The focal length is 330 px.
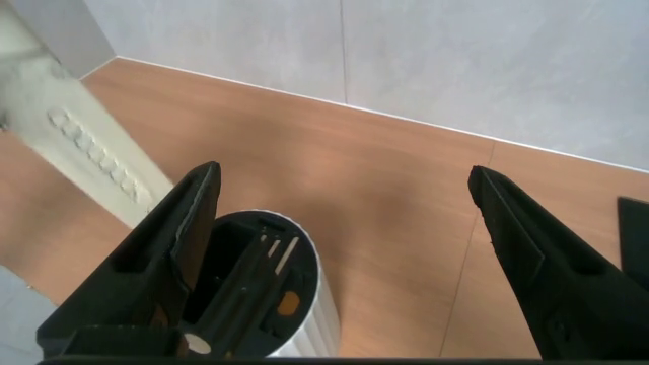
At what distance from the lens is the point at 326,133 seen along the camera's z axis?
73.7 cm

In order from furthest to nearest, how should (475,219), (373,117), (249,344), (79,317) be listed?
(373,117) > (475,219) > (249,344) > (79,317)

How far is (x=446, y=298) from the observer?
470 mm

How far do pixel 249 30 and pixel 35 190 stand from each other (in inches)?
23.11

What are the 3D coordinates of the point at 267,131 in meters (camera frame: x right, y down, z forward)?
(-0.125, -0.111, 0.763)

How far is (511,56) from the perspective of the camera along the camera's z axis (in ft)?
1.791

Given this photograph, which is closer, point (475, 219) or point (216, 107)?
point (475, 219)

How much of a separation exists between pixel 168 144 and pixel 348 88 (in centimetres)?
43.3

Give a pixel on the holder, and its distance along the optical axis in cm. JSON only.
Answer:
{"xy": [266, 294], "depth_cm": 27.5}

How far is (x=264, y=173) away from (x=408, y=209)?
29.0cm

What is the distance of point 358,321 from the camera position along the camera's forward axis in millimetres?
461

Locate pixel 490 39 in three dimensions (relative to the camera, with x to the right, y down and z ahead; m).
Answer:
(0.276, -0.230, 0.540)

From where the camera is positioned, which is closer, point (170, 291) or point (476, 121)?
point (170, 291)

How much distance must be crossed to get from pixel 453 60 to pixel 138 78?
2.909 ft

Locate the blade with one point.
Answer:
(91, 152)

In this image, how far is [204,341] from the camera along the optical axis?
0.257m

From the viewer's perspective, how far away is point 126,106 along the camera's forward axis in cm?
90.0

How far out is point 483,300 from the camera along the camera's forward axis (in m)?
0.463

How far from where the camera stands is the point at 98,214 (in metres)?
0.646
